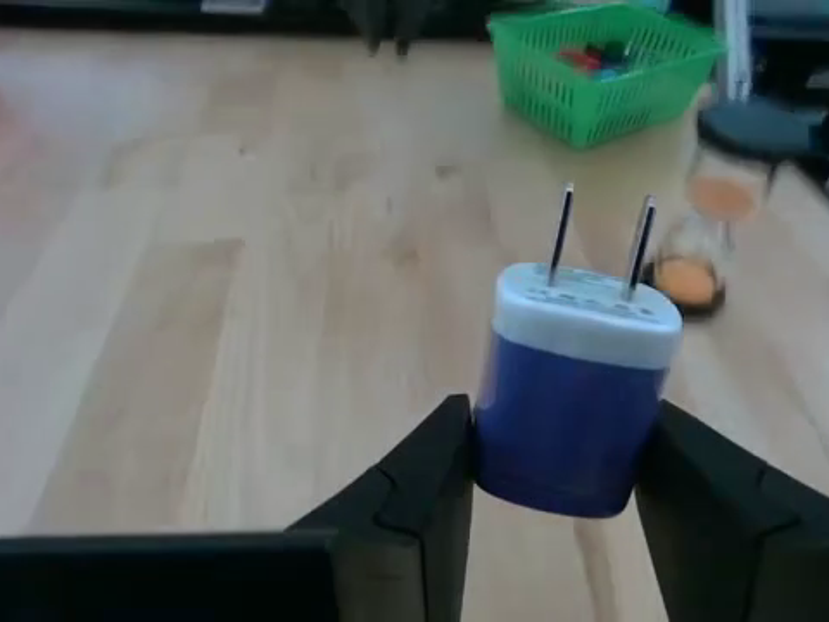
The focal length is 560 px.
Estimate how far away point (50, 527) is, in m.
0.186
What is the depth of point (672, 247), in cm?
28.4
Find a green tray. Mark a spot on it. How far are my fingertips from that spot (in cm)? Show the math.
Where the fingertips would meet: pixel (546, 414), depth ≈ 11.0 cm
Green tray: pixel (588, 109), depth ≈ 36.5 cm
Ahead = object depth − fingertip depth = 36.5 − 11.0 = 25.5 cm
Right of the fingertips ≈ 5.1 cm
Down from the fingertips ≈ -15.4 cm
Straight-line distance = √(ahead² + right² + down²) = √(25.5² + 5.1² + (-15.4)²) = 30.2 cm
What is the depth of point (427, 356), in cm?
25.4
